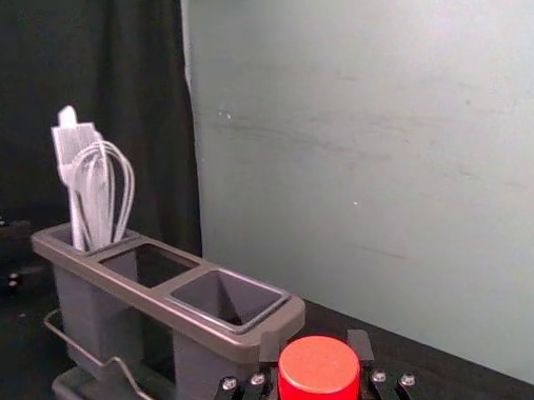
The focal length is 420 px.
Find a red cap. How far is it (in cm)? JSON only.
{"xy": [320, 368], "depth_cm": 12.9}
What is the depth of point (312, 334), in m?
0.493
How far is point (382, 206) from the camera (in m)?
0.781
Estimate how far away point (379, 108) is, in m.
0.736
